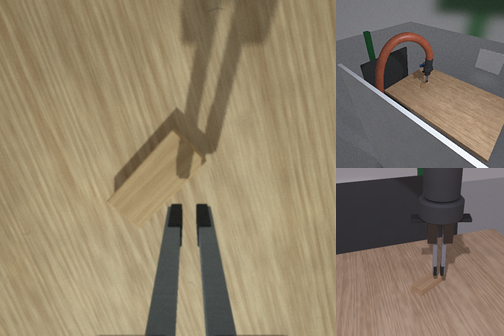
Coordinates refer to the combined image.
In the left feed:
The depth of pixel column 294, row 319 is 0.188 m.
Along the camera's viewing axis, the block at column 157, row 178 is 0.157 m out.
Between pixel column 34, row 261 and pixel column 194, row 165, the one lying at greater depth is pixel column 34, row 261.
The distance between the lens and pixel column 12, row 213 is 0.193 m.
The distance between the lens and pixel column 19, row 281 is 0.207 m.
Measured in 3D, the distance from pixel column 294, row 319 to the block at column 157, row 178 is 0.166 m.
